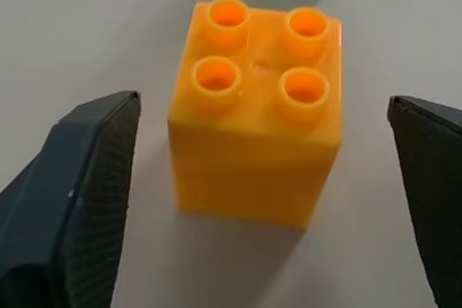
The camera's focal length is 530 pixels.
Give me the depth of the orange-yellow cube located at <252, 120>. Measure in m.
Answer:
0.095m
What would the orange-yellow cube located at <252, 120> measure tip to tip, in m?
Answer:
0.045m
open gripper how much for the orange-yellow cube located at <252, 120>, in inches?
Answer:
1.2in
